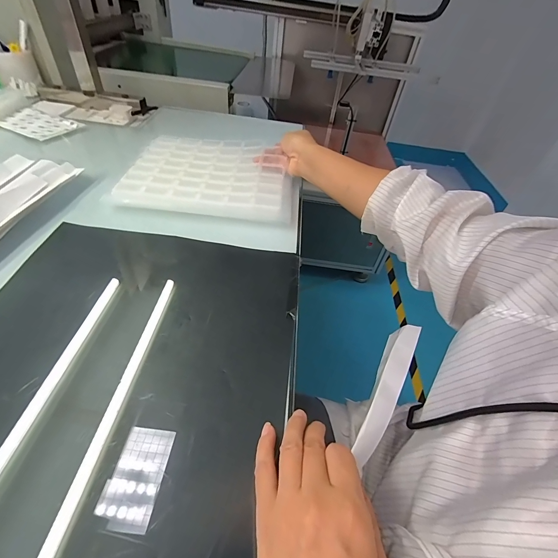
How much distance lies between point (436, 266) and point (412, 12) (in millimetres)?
1568

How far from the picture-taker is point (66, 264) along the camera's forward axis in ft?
1.271

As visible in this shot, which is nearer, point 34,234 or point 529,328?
point 529,328

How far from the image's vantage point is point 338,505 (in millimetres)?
174

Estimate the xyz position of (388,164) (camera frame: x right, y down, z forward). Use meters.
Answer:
(0.585, -0.610, 1.587)

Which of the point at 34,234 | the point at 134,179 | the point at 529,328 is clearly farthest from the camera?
the point at 134,179

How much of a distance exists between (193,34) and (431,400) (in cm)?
196.2

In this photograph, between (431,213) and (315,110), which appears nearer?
(431,213)

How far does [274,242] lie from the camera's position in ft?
1.546

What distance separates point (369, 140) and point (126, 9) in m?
1.260

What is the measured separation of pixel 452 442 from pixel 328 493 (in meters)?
0.114

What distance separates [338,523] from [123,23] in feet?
6.090

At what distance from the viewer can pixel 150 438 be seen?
2.174m

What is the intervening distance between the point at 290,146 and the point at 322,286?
3.719ft

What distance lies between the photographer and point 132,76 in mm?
889

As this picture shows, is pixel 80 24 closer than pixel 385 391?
No

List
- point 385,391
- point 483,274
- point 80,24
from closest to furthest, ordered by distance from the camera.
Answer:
1. point 483,274
2. point 385,391
3. point 80,24

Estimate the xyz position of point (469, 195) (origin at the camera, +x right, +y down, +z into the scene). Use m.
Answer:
(0.227, -0.099, 0.355)

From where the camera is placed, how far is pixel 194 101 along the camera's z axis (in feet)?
3.034

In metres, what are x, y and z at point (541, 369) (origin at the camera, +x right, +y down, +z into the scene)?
(0.170, 0.059, 0.192)

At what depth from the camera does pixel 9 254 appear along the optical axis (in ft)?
1.241

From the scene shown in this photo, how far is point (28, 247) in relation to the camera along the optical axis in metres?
0.393

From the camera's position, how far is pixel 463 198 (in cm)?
35.8
